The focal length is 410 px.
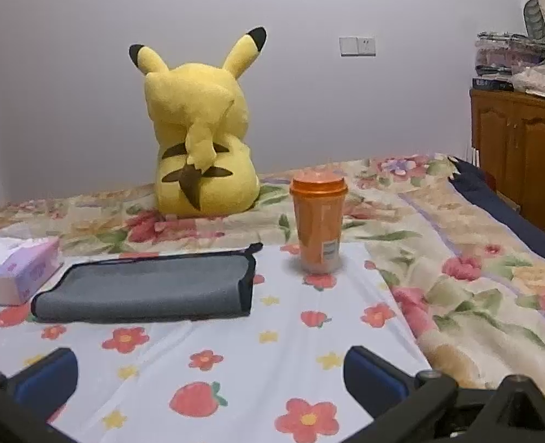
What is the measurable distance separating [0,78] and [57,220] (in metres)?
1.328

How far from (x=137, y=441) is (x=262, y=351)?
0.535 feet

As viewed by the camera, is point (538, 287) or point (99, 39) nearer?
point (538, 287)

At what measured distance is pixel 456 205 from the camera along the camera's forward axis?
0.871 m

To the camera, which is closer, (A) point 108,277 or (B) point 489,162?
(A) point 108,277

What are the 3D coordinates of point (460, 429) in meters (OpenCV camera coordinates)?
(0.048, 0.049, 0.082)

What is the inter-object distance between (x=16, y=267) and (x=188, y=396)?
361mm

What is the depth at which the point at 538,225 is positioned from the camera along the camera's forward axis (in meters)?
1.384

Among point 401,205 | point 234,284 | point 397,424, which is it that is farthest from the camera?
point 401,205

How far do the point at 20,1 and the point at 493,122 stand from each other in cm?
236.2

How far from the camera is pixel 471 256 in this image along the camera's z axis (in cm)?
62.9

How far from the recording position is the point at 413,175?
41.99 inches

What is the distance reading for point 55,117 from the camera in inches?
69.13

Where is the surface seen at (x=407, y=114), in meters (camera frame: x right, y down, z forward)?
(0.662, -0.523, 1.836)

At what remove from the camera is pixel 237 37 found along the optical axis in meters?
1.699

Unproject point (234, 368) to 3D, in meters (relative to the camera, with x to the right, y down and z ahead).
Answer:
(-0.036, 0.146, 0.380)

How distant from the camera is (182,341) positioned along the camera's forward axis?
0.427m

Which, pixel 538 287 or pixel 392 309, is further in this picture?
pixel 538 287

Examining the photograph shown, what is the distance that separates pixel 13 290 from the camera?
50.0 centimetres

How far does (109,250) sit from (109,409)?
484mm

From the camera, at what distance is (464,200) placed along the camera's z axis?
0.893 metres

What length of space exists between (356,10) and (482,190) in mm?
1156

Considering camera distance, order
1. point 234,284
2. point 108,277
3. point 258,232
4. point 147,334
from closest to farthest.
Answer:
1. point 147,334
2. point 234,284
3. point 108,277
4. point 258,232
